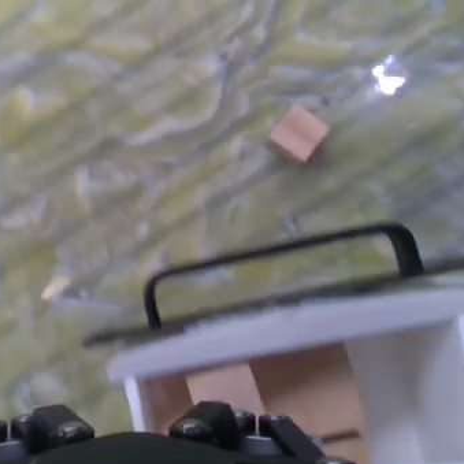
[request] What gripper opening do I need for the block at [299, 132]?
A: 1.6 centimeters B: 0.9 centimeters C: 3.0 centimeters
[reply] C
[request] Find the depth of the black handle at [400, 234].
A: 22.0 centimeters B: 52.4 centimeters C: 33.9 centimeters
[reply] C
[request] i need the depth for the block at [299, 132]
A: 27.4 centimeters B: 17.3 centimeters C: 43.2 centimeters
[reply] C
